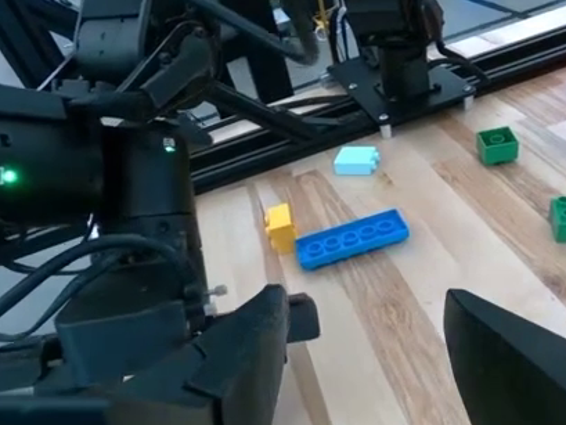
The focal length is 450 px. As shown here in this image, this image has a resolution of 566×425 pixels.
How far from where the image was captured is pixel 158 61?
23.0 cm

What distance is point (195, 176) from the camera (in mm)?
541

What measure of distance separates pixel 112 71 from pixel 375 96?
1.251 ft

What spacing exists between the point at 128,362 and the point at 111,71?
0.143 metres

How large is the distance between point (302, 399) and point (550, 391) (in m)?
0.255

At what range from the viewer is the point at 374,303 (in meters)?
0.340

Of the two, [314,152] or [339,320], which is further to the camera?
[314,152]

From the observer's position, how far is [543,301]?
298 millimetres

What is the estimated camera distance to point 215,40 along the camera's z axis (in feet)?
0.841

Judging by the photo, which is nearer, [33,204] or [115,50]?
[33,204]

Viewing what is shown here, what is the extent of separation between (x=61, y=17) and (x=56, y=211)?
269mm

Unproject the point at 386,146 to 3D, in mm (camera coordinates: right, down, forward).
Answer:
(119, -76, 508)

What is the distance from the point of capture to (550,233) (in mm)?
344

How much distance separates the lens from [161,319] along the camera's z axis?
0.196 meters

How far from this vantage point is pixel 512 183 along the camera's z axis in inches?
15.82

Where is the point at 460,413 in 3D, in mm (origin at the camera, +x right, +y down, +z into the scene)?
(106, 120, 257)

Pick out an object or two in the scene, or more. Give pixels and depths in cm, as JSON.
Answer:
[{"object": "little yellow block", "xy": [280, 226], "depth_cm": 39.6}]

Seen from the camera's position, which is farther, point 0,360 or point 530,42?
point 530,42
